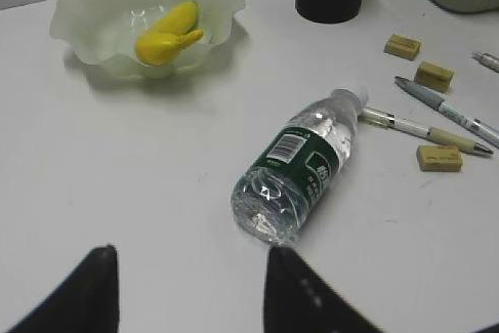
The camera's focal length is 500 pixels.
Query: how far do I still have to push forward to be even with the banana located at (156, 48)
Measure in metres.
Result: approximately 0.385 m
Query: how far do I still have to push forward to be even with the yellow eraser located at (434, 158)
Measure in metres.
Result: approximately 0.312 m
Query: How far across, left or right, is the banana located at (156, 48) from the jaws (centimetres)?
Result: 2.7 cm left
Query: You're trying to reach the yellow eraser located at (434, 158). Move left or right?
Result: right
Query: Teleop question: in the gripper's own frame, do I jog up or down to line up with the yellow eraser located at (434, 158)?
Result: down
